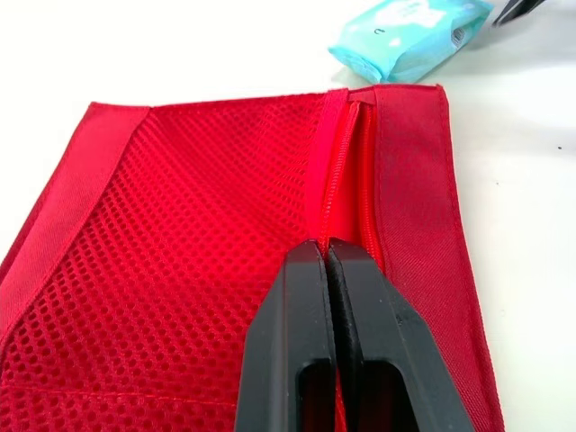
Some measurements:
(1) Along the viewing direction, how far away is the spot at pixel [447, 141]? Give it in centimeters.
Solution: 13.7 centimeters
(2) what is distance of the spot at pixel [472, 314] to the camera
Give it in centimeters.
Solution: 10.5 centimeters
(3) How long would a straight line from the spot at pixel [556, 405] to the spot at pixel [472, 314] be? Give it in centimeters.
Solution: 3.0 centimeters
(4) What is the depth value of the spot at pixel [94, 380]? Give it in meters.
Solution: 0.110 meters
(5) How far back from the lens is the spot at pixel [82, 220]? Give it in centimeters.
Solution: 14.6 centimeters
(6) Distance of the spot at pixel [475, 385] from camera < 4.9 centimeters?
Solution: No
